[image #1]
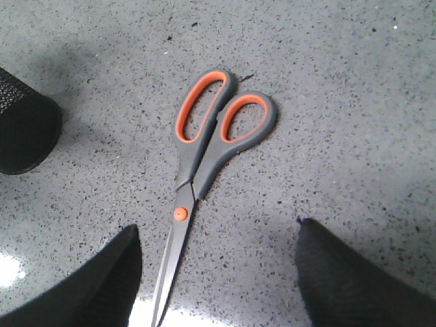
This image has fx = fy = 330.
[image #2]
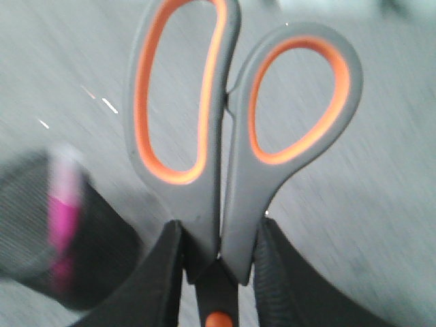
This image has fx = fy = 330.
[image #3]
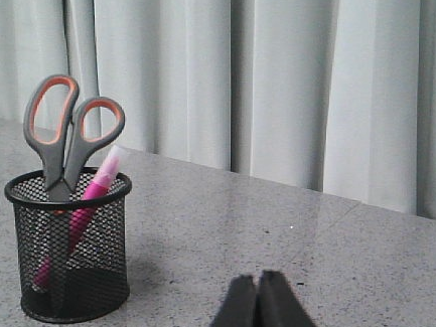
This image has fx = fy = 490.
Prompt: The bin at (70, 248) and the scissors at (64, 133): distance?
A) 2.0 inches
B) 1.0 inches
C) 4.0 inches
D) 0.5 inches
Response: C

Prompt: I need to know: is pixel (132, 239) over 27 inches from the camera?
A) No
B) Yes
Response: A

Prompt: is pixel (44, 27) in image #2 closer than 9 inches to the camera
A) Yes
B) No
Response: B

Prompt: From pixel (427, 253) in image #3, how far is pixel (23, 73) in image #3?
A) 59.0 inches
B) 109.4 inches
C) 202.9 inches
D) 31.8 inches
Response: D

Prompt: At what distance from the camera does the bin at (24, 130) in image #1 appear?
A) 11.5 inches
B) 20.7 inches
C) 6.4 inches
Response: A

